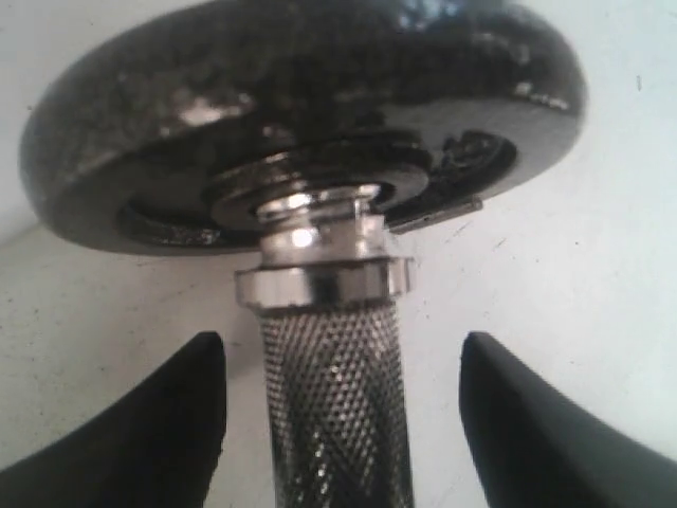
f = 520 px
- Check whether the knurled bar seen at 333,401 sits less than 7 centimeters away from the jaw tips. Reply YES or NO.
- YES
